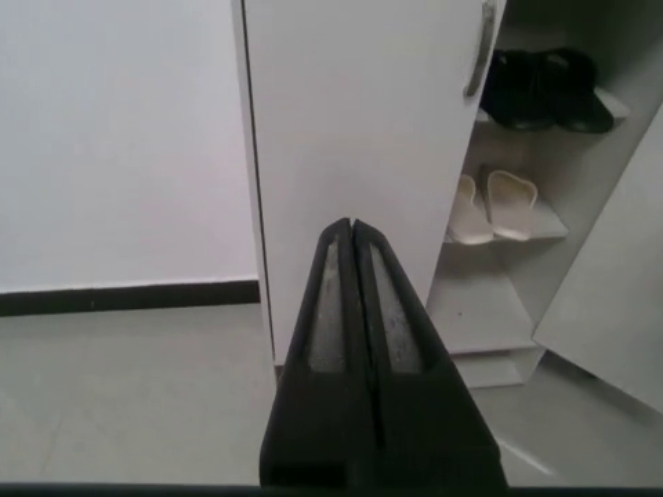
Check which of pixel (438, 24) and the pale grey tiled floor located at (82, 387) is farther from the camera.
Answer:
pale grey tiled floor located at (82, 387)
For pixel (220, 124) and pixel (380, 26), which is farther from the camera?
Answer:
pixel (220, 124)
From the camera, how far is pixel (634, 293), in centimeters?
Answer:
60.4
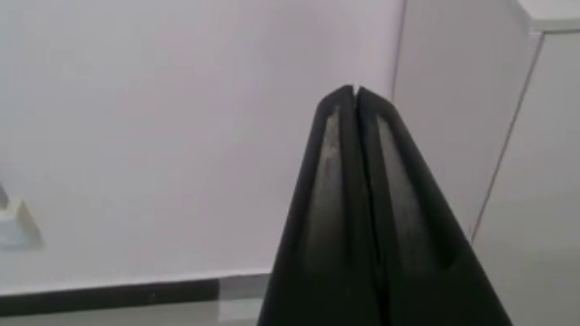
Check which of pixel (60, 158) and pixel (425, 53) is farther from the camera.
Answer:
pixel (60, 158)
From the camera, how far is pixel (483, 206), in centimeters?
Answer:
40.1
